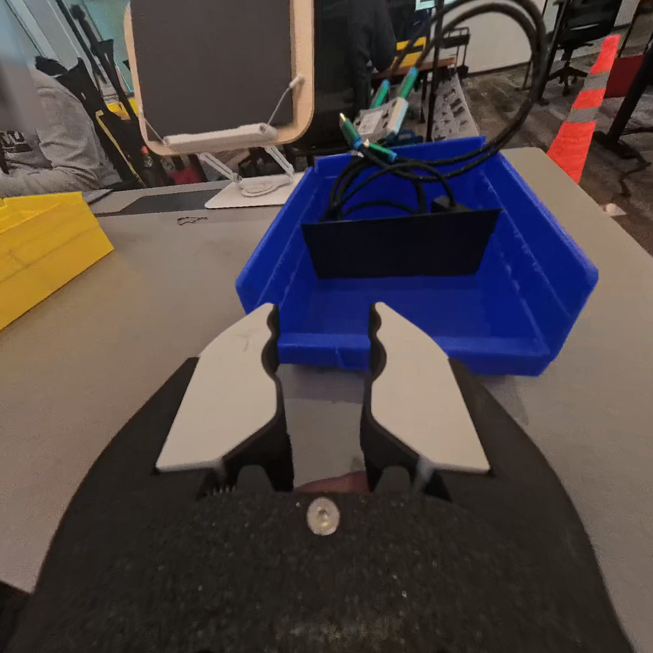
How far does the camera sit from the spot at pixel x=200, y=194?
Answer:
681 mm from the camera.
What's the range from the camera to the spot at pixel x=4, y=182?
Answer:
Close to 916 mm.
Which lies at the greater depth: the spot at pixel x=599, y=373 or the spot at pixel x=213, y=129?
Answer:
My answer is the spot at pixel x=213, y=129.
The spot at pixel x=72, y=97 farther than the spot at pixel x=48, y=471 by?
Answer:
I'd say 783 mm.
